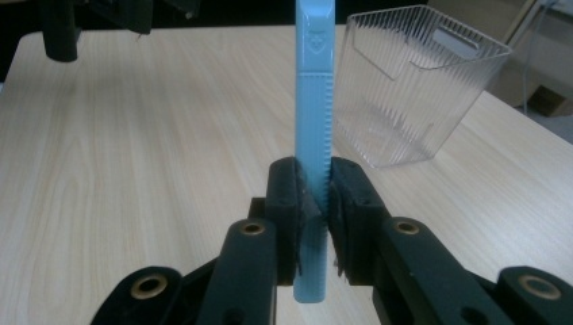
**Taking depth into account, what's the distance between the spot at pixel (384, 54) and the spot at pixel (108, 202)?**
29.2 cm

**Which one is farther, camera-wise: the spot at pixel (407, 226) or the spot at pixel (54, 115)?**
the spot at pixel (54, 115)

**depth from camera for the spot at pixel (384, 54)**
31.1 cm

